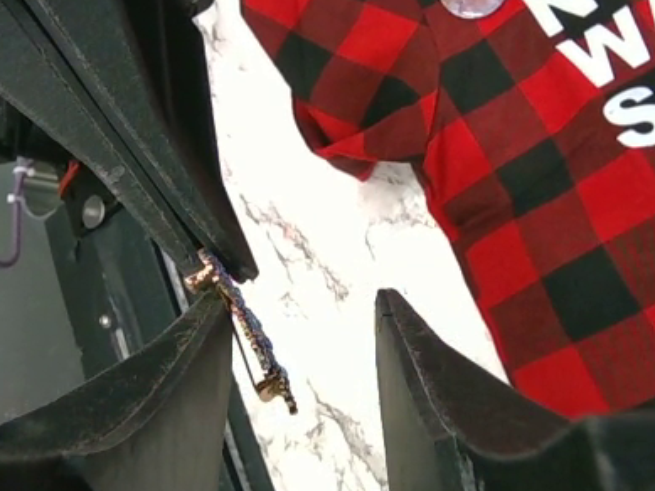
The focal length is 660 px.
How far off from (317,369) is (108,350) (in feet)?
0.725

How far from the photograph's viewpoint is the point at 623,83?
1.139ft

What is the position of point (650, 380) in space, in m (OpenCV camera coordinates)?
(0.159, 0.067, 0.325)

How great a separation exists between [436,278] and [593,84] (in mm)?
145

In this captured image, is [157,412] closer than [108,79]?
Yes

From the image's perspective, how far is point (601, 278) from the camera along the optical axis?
33.4 cm

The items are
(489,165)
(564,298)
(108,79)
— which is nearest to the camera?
(108,79)

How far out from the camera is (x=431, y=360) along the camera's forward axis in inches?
3.90

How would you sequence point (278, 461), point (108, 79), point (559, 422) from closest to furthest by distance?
1. point (559, 422)
2. point (108, 79)
3. point (278, 461)

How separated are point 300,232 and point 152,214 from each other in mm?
335

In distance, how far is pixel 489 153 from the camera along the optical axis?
0.388m

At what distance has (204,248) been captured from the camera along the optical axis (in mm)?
149

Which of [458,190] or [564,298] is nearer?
[564,298]

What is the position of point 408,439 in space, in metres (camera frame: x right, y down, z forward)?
(0.010, 0.025, 0.086)

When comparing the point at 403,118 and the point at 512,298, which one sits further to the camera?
the point at 403,118

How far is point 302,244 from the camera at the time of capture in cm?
47.5

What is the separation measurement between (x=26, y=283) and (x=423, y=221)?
439 mm

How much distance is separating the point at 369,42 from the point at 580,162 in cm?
15.3

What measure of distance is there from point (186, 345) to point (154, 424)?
1.09 inches

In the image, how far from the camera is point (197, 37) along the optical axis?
17.9 centimetres

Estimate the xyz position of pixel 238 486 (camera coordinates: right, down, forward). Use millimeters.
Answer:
(-65, 177, 491)

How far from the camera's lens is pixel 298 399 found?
0.466 metres

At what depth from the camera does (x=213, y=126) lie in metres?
0.171
